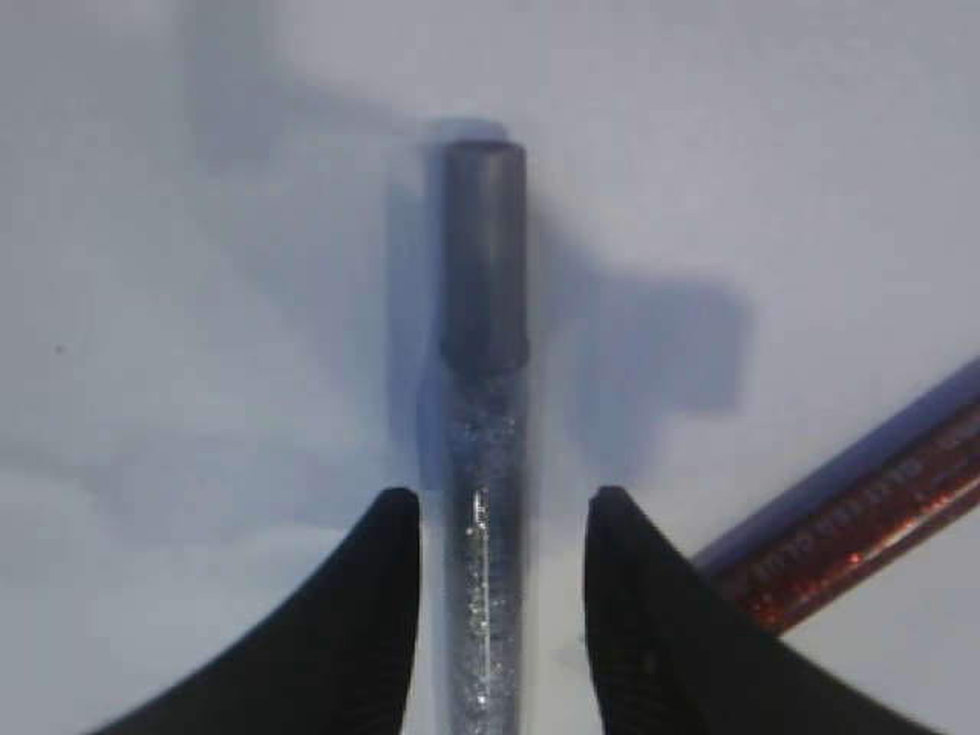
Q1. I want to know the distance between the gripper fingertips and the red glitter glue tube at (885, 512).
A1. 0.064 m

